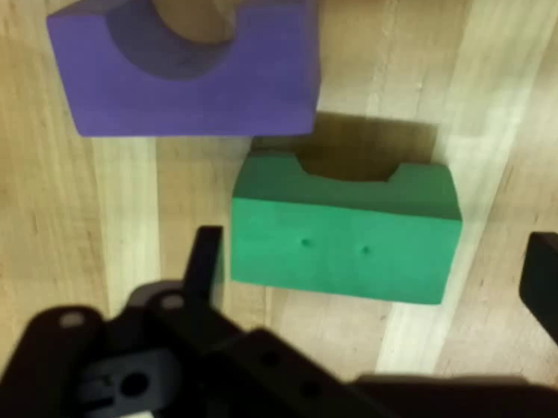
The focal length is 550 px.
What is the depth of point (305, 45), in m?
0.148
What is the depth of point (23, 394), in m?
0.086
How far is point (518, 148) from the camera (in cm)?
19.5
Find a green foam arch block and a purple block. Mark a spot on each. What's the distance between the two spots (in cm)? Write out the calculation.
Green foam arch block: pixel (349, 238), depth ≈ 17.9 cm
Purple block: pixel (157, 85), depth ≈ 16.1 cm
Gap in the image plane ≈ 7.5 cm
Depth gap = 17.9 - 16.1 = 1.8 cm
Straight-line distance = √(gap in the image plane² + depth gap²) = √(7.5² + 1.8²) = 7.7 cm
